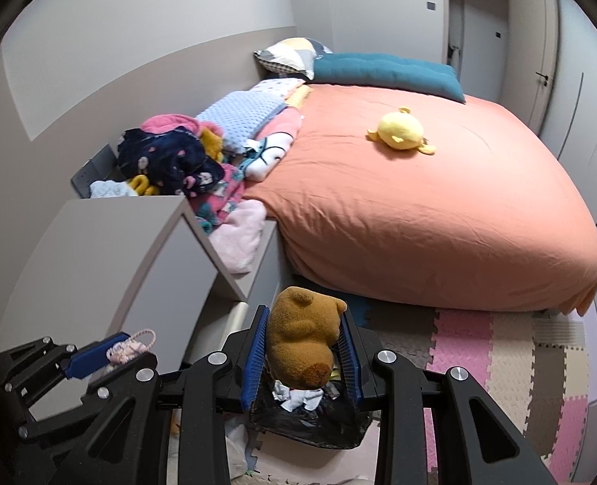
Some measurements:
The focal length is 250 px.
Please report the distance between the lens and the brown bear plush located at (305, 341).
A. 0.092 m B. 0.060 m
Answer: A
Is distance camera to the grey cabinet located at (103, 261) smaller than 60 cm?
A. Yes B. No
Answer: A
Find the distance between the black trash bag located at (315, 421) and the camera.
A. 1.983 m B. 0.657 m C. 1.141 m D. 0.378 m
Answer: B
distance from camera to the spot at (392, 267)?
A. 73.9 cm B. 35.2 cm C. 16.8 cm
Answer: A
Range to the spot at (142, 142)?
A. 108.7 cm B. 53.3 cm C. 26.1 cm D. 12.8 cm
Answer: B
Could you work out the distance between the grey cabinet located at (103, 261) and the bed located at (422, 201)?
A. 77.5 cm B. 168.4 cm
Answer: A
